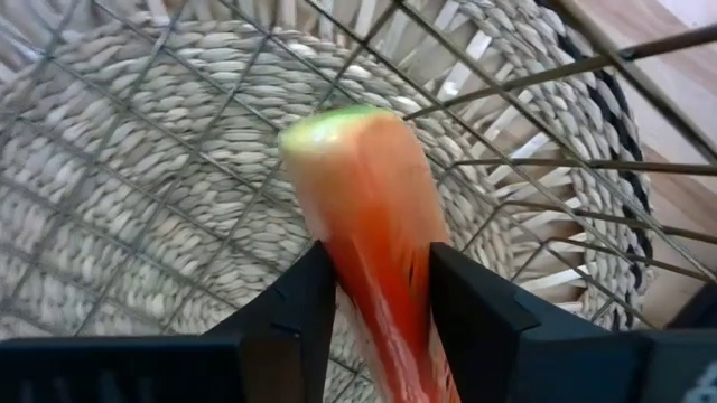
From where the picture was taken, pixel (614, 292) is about 17.4 centimeters away.
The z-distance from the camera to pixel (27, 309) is 16.2 centimeters.
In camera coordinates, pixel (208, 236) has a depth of 15.6 centimeters.
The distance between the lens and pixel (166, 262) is 15.9 centimeters.
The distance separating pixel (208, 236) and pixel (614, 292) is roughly 18.9 centimeters.
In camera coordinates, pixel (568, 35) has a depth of 14.1 centimeters.
